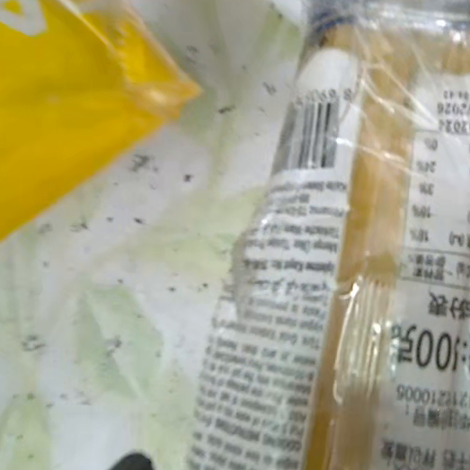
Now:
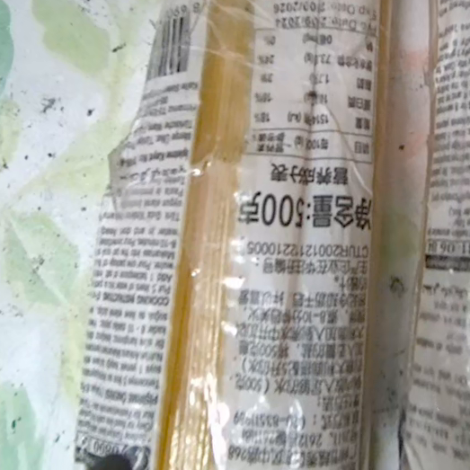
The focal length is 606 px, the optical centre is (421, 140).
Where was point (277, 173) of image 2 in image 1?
[435, 306]
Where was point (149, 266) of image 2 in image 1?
[280, 400]
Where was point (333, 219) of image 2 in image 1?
out of view
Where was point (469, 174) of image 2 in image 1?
out of view
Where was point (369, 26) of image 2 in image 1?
out of view
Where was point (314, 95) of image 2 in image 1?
out of view
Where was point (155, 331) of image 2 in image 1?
out of view
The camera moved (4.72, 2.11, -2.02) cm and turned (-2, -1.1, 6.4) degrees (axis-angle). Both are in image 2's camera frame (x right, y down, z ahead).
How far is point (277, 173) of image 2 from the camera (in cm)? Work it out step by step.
Same point in image 1: (435, 306)
Lens distortion: small, but non-square pixels can throw off triangulation
Depth by eye ~ 15.8 cm
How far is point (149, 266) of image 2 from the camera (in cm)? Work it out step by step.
Same point in image 1: (280, 400)
Lens distortion: small, but non-square pixels can throw off triangulation
Depth by eye ~ 15.5 cm
